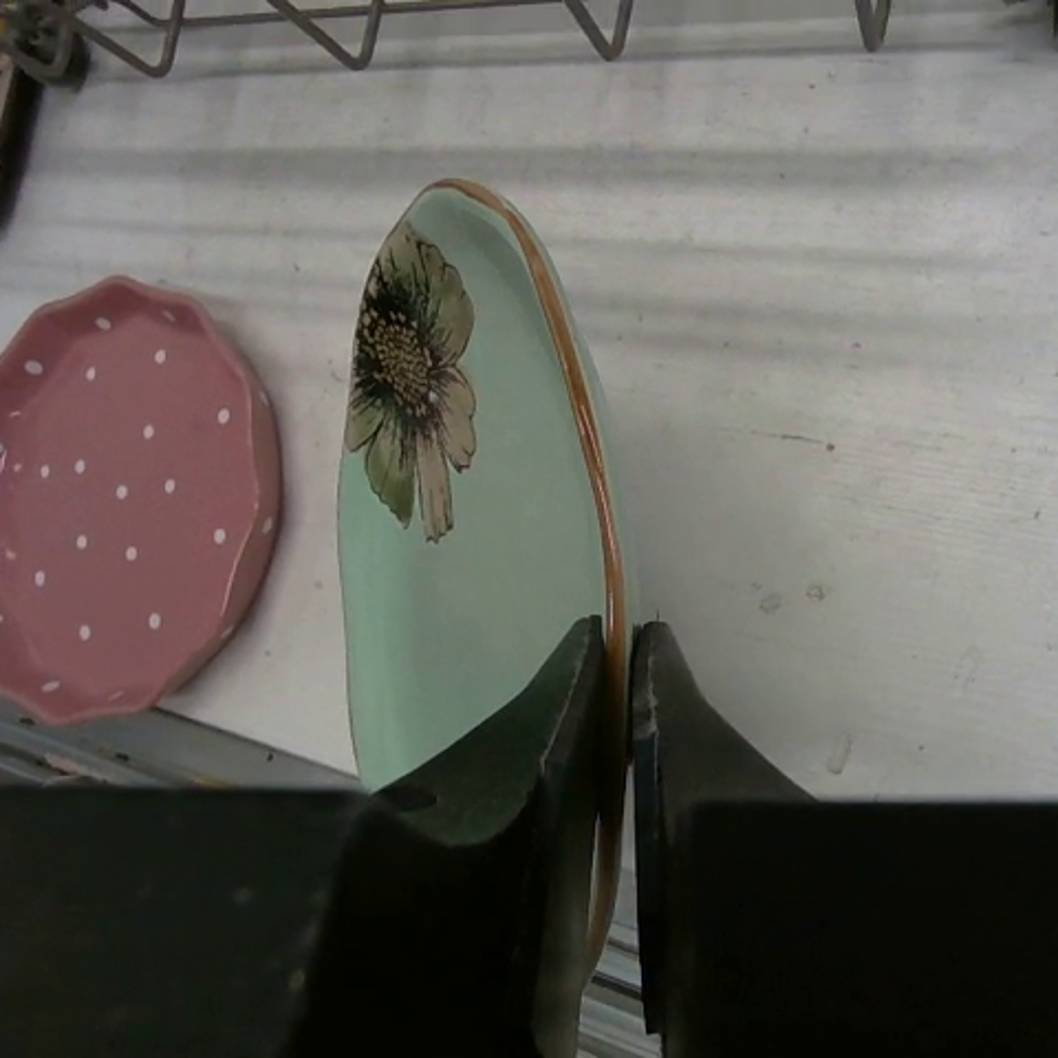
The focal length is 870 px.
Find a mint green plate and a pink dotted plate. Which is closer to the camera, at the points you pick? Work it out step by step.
Mint green plate: at (479, 519), depth ≈ 19.8 cm
Pink dotted plate: at (117, 472), depth ≈ 38.8 cm
Compare the depths: 19.8 < 38.8
Closer to the camera: mint green plate
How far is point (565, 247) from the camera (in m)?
0.33
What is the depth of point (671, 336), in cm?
30.9
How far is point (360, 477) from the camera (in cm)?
24.2
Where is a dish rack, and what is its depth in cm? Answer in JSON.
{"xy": [54, 54], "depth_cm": 43.4}
